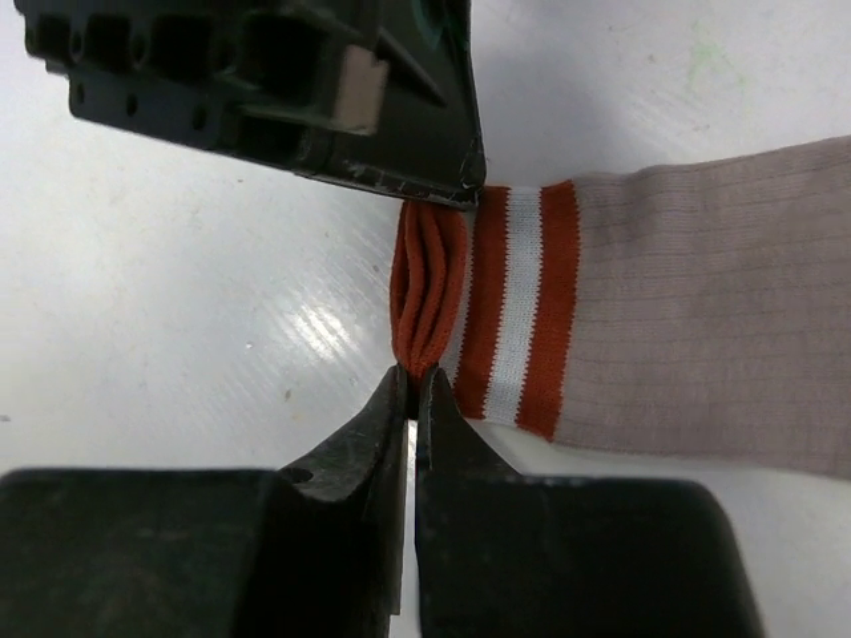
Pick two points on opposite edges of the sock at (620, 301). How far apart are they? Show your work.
True span ≈ 7.8 cm
Opposite edges: (620, 176), (620, 451)
Apparent span = 451 − 176 = 275 px
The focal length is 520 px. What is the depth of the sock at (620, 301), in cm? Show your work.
Depth = focal length × true span / apparent span = 520 × 7.8 / 275 = 14.7 cm
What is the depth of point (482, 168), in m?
0.15
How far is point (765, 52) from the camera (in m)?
0.14
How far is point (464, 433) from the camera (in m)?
0.10
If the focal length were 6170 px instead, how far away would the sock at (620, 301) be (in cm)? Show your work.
Depth = focal length × true span / apparent span = 6170 × 7.8 / 275 = 175.0 cm
